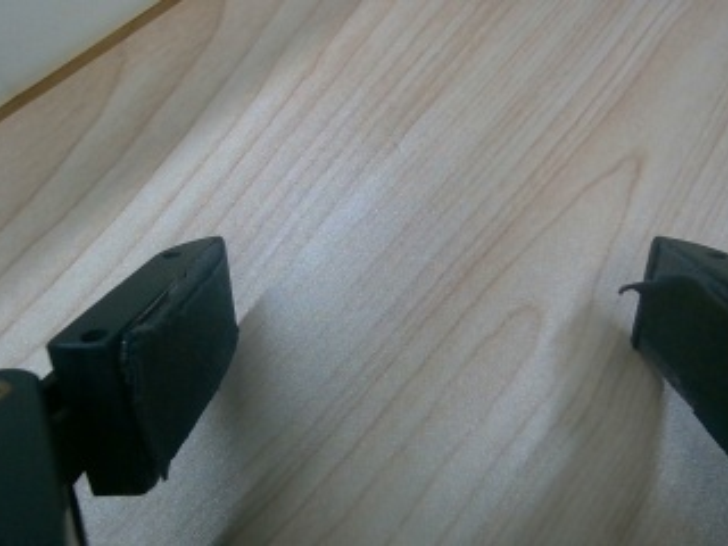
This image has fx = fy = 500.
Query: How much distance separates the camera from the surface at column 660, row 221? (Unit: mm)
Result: 107 millimetres
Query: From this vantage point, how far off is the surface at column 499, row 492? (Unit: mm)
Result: 87 millimetres
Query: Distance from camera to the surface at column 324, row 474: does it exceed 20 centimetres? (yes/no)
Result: no
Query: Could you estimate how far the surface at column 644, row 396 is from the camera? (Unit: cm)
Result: 9.2 centimetres
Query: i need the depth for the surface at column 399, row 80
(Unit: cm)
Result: 12.9 centimetres
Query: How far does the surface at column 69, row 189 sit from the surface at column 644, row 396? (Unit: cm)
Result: 13.4 centimetres
